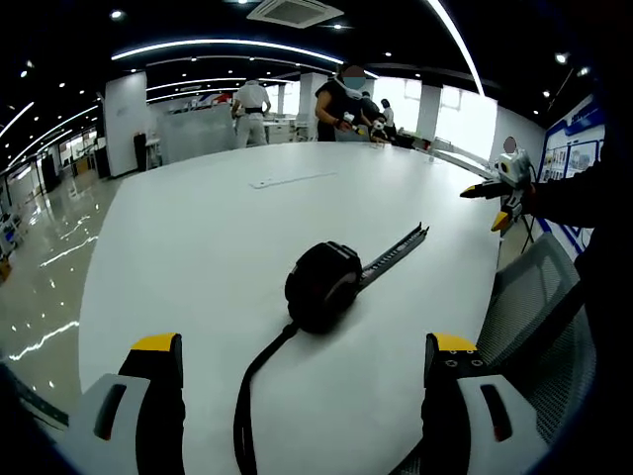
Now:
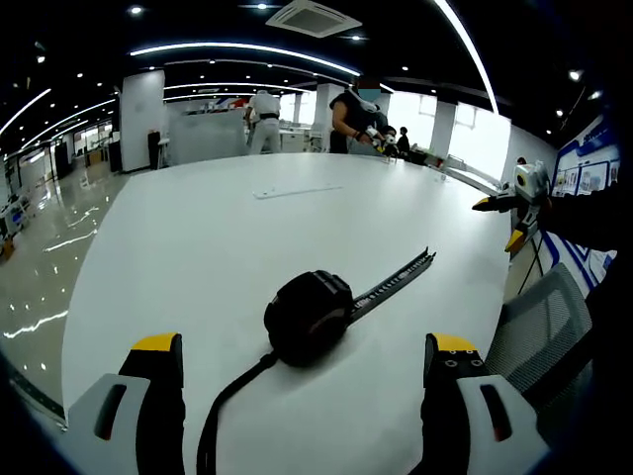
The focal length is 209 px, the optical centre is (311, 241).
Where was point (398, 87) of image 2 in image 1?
[382, 73]
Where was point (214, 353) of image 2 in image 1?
[236, 331]
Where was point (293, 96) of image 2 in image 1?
[276, 87]
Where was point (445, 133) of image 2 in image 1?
[431, 115]
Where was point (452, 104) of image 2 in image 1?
[437, 87]
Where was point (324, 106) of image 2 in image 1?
[309, 95]
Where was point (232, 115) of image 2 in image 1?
[219, 110]
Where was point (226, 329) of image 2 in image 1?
[244, 307]
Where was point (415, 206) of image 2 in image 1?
[406, 187]
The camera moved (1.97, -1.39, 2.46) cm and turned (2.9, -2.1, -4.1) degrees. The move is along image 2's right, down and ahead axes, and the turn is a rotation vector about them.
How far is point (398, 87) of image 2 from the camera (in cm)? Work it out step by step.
Same point in image 1: (382, 73)
Lens distortion: too large to triangulate
Depth ≈ 454.7 cm
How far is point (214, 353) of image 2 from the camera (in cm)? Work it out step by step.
Same point in image 1: (236, 331)
Lens distortion: too large to triangulate
Depth ≈ 18.5 cm
